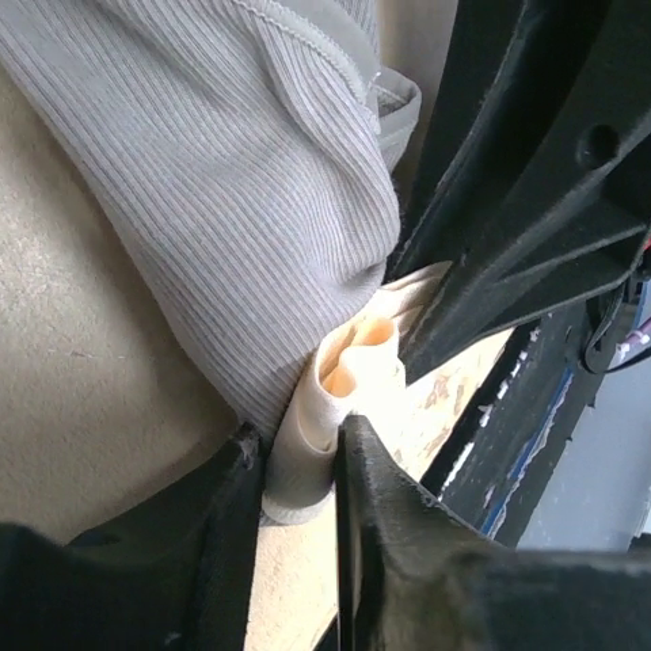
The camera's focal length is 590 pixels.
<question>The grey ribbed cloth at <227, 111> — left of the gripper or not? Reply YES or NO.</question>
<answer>YES</answer>
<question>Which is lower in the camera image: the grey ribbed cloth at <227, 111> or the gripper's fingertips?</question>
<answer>the gripper's fingertips</answer>
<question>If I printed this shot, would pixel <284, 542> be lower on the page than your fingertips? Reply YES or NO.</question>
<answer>YES</answer>
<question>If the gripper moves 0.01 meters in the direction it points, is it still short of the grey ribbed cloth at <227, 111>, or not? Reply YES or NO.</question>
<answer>YES</answer>
